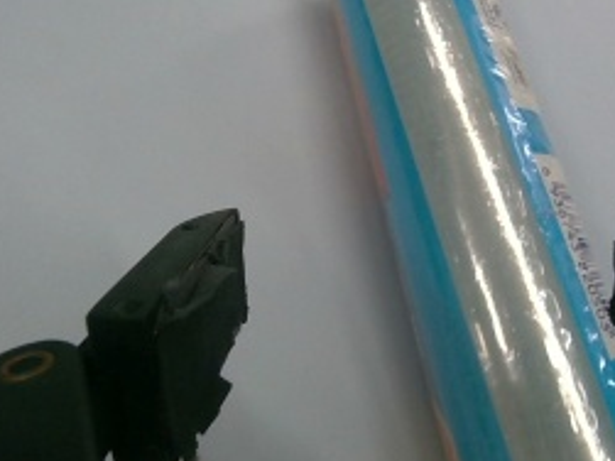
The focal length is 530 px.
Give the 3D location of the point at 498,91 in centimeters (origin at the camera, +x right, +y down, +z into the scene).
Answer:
(5.8, -4.2, 15.5)

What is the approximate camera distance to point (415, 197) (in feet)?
0.508

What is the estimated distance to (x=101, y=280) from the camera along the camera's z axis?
0.654ft

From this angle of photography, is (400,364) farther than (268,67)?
No

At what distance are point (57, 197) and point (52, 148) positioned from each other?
20 millimetres

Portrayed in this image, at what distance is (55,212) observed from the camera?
0.207 m

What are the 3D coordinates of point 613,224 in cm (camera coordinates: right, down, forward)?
(12.6, -0.2, 20.3)

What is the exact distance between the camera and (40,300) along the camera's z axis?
0.647ft

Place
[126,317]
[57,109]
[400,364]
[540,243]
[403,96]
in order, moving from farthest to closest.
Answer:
[57,109], [400,364], [403,96], [540,243], [126,317]

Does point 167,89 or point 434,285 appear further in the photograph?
point 167,89

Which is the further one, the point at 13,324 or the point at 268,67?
the point at 268,67

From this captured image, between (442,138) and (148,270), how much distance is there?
0.330 feet

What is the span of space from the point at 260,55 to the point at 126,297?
0.177 metres

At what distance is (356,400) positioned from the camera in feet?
0.609

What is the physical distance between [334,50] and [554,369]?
16.3cm

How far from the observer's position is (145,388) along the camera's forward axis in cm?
7.2

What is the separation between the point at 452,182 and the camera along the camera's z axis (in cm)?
14.8

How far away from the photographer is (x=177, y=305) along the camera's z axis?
76mm

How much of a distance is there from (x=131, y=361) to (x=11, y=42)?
0.207 meters

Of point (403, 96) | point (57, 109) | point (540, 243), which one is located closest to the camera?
point (540, 243)

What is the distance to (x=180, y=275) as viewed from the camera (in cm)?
7.9

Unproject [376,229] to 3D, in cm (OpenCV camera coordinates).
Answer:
(2.7, 0.0, 20.6)

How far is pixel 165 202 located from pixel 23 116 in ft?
0.216
